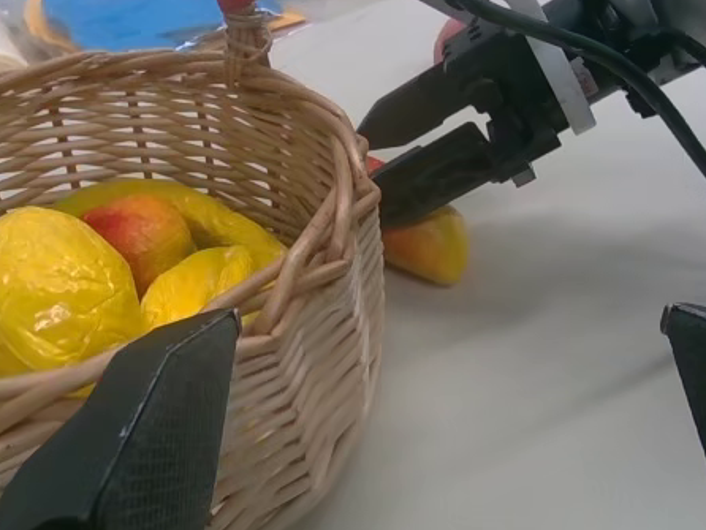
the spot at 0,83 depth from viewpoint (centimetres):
26.3
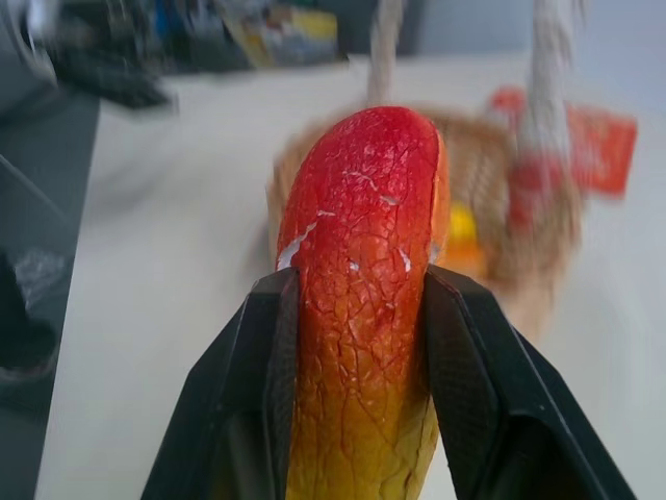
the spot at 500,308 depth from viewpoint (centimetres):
7.0
